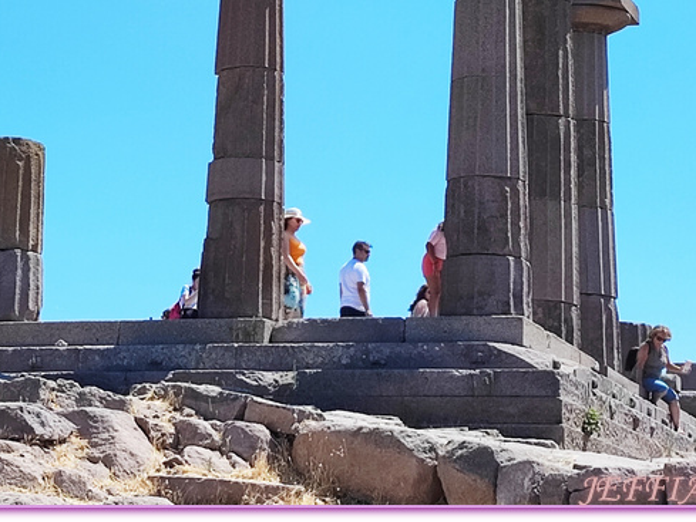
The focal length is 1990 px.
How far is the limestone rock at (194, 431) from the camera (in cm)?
1546.9
